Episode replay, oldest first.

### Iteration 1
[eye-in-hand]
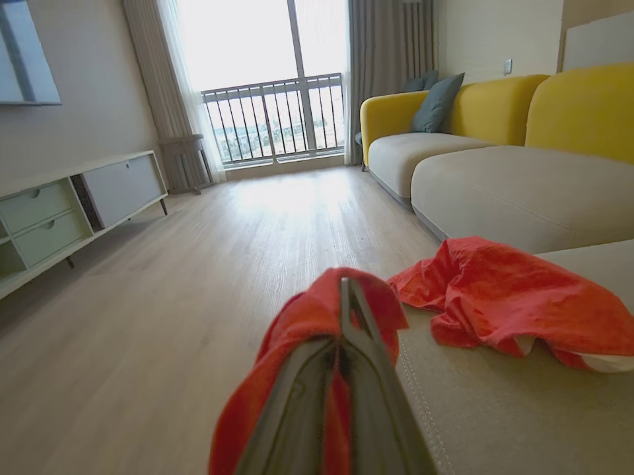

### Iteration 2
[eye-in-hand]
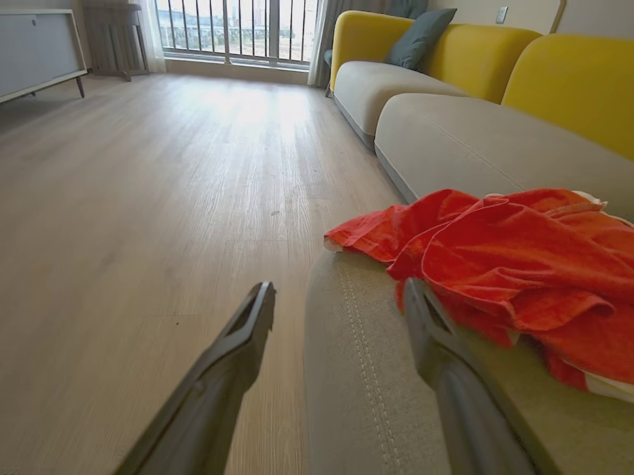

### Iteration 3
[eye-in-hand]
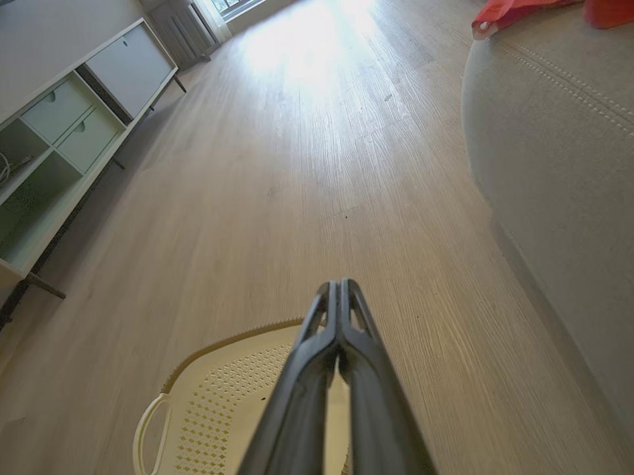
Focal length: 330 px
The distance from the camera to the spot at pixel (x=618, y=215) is 0.6 feet.
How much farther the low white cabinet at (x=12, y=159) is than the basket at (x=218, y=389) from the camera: 2.6 feet.
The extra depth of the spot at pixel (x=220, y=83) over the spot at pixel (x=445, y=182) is 4.9 feet.
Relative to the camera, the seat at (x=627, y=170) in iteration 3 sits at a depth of 0.6 feet.
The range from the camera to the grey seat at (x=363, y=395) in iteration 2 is 0.8 feet.
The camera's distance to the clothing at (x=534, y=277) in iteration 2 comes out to 0.7 feet.
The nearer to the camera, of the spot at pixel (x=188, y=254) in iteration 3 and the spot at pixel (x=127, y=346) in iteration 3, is the spot at pixel (x=127, y=346) in iteration 3.
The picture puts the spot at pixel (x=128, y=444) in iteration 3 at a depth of 2.2 feet.
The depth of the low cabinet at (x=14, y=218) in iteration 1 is 4.5 feet.
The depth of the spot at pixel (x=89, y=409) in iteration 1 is 2.9 feet.
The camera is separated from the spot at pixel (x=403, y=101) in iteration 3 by 3.3 feet.
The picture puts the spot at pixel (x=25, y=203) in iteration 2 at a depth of 3.6 feet.
